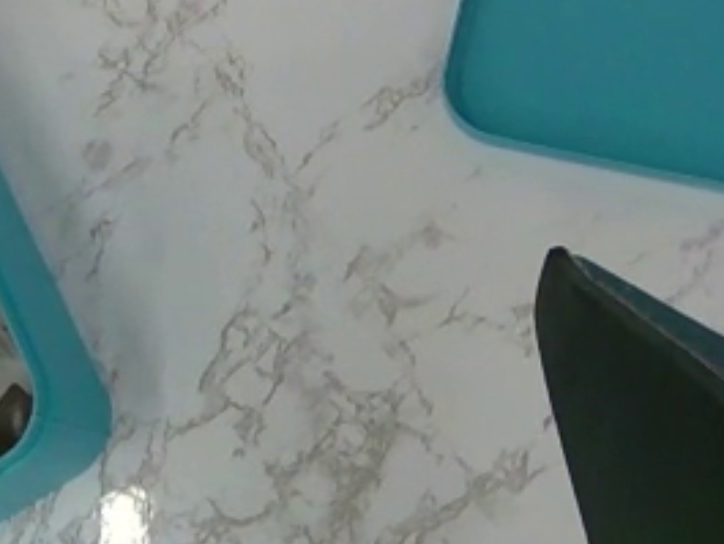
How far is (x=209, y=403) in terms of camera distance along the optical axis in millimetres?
384

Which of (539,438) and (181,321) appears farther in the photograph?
(181,321)

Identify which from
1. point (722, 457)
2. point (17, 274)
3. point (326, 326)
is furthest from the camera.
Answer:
point (326, 326)

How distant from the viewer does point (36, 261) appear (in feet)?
1.261

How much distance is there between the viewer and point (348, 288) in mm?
387

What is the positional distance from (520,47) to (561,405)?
272mm

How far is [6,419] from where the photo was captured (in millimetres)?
372

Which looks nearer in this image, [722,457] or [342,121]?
[722,457]

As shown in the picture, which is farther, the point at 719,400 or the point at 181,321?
the point at 181,321

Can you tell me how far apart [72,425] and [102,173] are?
106 mm

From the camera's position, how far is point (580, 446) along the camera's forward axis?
0.138m

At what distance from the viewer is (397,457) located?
1.220 feet

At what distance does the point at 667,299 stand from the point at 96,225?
0.681 ft

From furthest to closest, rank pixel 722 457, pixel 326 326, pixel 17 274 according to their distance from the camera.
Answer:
pixel 326 326, pixel 17 274, pixel 722 457

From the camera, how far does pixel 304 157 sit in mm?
400

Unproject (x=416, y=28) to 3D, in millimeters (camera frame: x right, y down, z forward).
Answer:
(21, -93, 405)

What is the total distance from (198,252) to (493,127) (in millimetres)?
118

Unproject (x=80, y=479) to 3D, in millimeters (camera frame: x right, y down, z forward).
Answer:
(-101, 74, 385)

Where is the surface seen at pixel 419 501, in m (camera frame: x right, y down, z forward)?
(0.018, 0.075, 0.368)

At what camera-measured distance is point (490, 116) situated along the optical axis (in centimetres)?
39.3

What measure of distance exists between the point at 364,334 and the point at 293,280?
1.28 inches

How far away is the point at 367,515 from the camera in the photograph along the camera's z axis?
369 millimetres

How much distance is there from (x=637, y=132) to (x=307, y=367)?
5.62 inches
